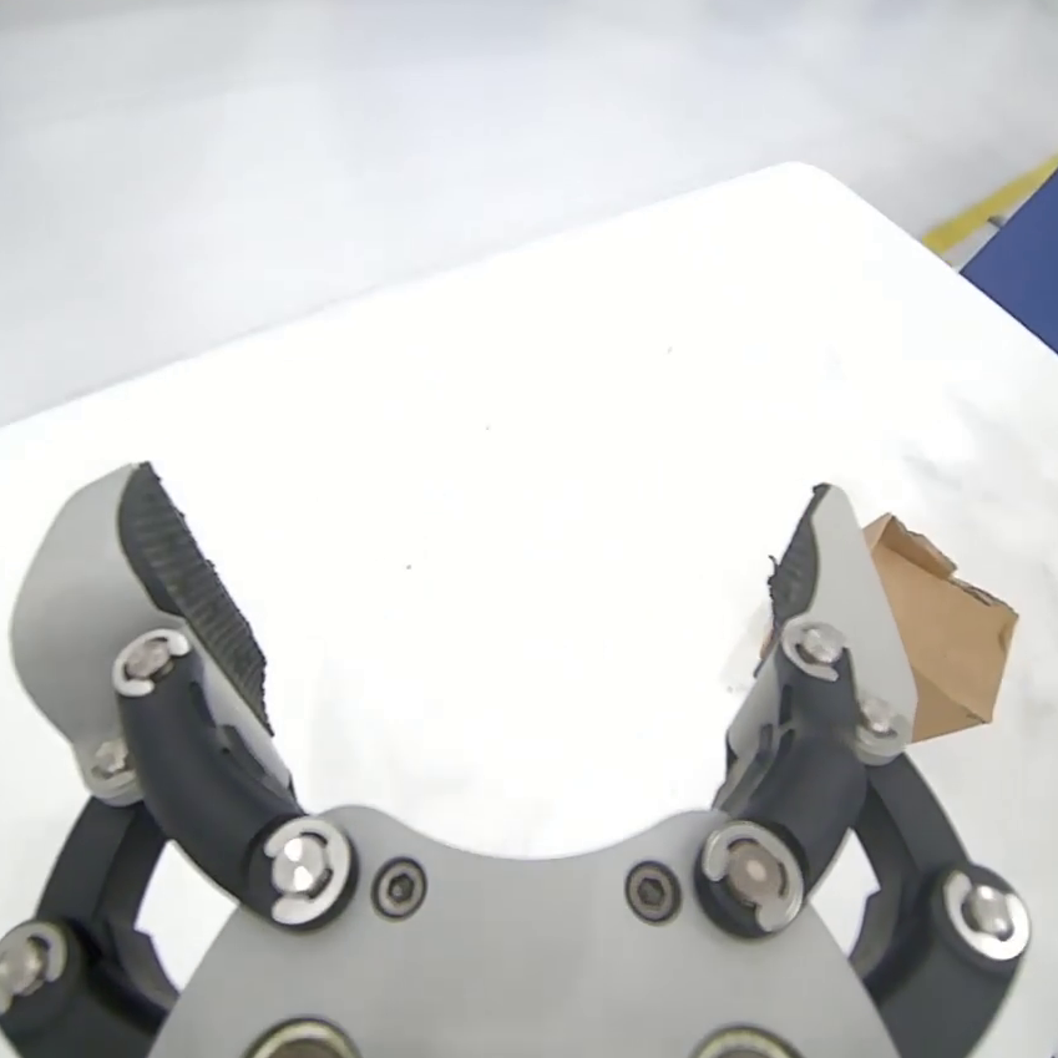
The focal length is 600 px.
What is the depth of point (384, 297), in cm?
42.9
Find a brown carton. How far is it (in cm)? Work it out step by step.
Pixel: (956, 631)
Endpoints: (933, 546), (977, 724)
Size in pixels = sqrt((977 - 933)^2 + (724 - 546)^2) = 183 px
Actual size ≈ 8.9 cm
Depth = focal length * actual size / size in pixels = 600 * 8.9 / 183 = 29.2 cm
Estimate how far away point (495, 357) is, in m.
0.426
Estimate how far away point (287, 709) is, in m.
0.278
